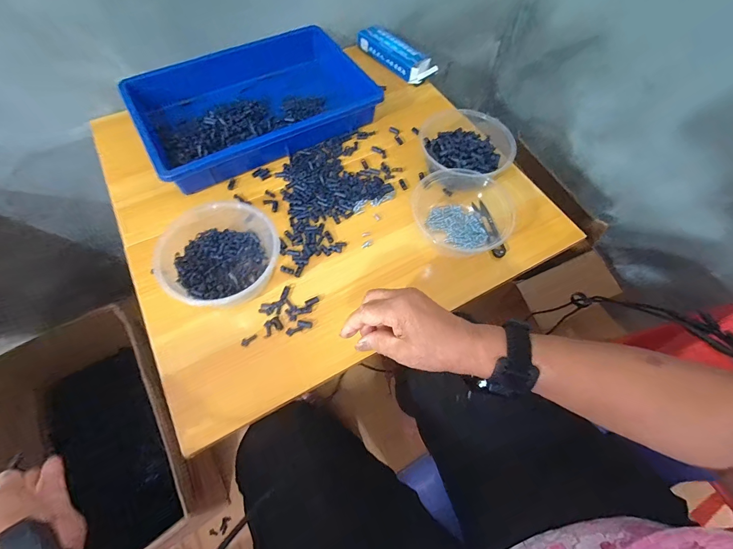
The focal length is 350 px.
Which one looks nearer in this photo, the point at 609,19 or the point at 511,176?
the point at 511,176

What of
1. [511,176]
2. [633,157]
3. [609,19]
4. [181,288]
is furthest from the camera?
[633,157]

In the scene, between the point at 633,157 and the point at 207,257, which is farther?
the point at 633,157

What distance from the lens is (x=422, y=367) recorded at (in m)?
0.33

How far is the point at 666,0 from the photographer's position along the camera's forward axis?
609 millimetres

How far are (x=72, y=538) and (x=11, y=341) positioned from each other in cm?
106.8

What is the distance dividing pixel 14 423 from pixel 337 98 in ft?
3.16

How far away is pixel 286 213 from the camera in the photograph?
0.52m

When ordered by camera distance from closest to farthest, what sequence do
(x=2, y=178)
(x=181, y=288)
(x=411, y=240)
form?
(x=181, y=288), (x=411, y=240), (x=2, y=178)

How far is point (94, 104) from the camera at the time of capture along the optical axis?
1.992 ft

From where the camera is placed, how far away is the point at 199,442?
1.232ft

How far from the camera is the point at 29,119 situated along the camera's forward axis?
23.09 inches

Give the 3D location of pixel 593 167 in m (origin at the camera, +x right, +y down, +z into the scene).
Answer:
(0.583, -0.276, 0.888)

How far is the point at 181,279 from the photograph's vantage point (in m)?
0.43

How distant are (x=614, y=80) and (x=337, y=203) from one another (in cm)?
72.1

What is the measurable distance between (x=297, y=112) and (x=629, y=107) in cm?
73.4

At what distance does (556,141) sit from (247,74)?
791mm

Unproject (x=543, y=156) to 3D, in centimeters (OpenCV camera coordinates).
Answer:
(50.1, -33.6, 98.4)

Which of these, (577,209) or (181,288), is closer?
(181,288)

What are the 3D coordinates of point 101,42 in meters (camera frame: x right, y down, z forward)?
(-0.429, -0.377, 0.561)

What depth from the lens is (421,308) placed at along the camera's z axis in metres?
0.32

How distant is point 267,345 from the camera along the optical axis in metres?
0.43

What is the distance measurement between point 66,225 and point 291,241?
1.963 ft
